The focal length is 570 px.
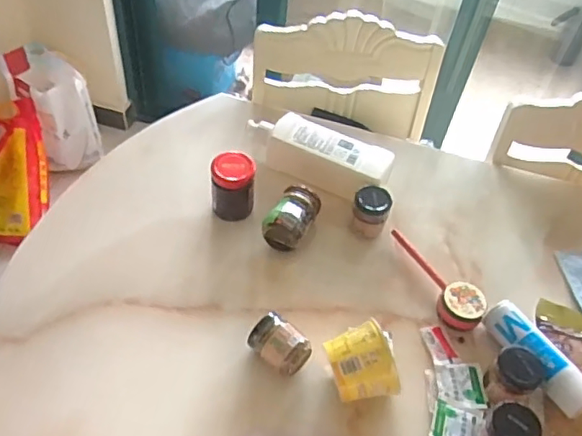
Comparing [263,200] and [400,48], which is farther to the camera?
[400,48]

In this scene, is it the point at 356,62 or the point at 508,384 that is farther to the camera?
the point at 356,62

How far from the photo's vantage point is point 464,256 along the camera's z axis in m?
0.901

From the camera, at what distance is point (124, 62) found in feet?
6.455

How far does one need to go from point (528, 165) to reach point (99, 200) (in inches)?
30.21

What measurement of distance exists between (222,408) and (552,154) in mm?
745

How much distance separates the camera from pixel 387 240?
90.6cm

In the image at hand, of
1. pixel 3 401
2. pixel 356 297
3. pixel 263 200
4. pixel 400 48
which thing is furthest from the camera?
pixel 400 48

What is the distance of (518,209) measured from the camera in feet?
3.145

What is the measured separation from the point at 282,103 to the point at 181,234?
15.61 inches

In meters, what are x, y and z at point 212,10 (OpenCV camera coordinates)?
(-0.273, -0.718, 1.953)

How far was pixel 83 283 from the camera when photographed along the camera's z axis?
0.812 m

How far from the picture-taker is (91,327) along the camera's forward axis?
0.773 metres

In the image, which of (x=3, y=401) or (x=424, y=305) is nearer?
(x=3, y=401)

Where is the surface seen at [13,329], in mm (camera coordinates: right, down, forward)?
(-364, 147, 740)

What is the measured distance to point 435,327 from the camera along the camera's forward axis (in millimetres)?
818

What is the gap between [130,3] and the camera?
5.954ft

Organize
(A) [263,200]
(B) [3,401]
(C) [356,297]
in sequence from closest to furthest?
(B) [3,401] < (C) [356,297] < (A) [263,200]

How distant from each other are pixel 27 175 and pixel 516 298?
143.1cm

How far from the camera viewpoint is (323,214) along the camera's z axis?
0.933m

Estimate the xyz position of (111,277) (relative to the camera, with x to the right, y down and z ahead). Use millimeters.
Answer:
(-264, 87, 832)

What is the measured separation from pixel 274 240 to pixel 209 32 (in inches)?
55.61

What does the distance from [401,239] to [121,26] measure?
1.398 m
